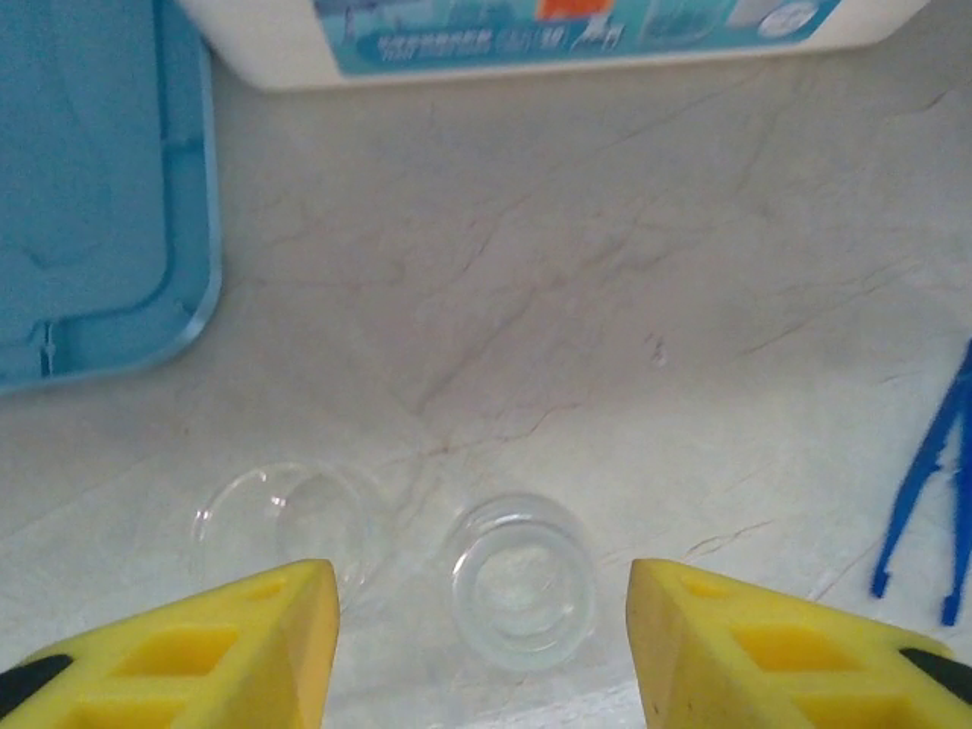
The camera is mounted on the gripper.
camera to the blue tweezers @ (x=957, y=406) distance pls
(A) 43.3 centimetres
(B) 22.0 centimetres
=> B
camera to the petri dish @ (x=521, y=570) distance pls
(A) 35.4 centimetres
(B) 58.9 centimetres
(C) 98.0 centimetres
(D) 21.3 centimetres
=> D
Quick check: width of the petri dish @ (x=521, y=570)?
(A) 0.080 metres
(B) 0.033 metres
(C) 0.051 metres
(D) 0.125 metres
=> C
